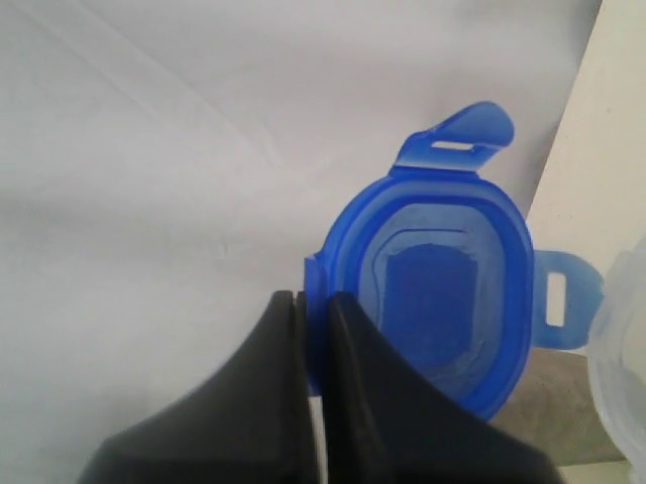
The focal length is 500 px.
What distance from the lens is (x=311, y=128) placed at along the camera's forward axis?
15.55 inches

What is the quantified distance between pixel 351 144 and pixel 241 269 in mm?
137

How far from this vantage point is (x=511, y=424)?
0.885 feet

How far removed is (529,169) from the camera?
17.49 inches

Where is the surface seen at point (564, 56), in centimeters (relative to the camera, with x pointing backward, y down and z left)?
(-41.6, -13.5, -20.2)

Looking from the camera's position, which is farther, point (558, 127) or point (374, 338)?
point (558, 127)

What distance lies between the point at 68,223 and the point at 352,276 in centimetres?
30.9

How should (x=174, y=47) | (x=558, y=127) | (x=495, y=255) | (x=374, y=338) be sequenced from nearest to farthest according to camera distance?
(x=374, y=338)
(x=495, y=255)
(x=174, y=47)
(x=558, y=127)

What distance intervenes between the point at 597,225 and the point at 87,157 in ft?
1.256

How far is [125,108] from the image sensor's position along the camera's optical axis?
1.211 feet

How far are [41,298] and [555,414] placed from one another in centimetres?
36.1

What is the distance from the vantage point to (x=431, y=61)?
0.394 m

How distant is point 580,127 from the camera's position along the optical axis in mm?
405

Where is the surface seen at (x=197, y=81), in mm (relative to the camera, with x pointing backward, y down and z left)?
(-372, -103, 92)

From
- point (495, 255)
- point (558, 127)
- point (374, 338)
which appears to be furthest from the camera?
point (558, 127)

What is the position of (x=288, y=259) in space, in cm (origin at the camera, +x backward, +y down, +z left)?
(-41.6, 3.4, 2.8)

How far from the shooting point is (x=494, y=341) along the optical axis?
0.159m

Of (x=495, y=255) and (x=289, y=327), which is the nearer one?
(x=289, y=327)

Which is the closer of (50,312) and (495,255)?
(495,255)

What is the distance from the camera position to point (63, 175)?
0.371m

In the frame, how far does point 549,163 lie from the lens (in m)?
0.433

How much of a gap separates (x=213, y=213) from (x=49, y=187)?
119 millimetres

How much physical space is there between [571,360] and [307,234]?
0.690 ft
